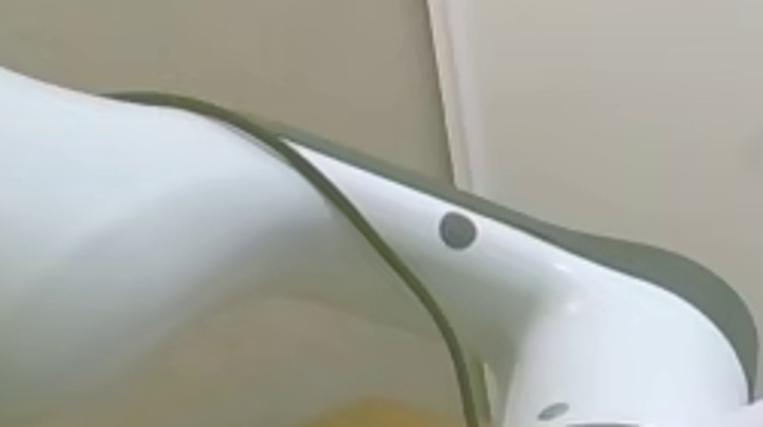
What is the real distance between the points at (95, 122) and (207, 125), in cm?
4.5
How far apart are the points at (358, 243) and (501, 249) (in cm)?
5.3
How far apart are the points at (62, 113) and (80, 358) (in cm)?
7.1
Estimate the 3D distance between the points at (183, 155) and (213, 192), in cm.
1.4
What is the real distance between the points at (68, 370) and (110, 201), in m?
0.05
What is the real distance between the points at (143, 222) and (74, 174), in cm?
2.3
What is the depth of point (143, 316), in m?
0.34
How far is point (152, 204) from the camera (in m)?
0.34
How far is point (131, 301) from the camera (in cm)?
33.7
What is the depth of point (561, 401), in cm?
41.2
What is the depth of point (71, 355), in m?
0.33
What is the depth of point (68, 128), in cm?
33.7
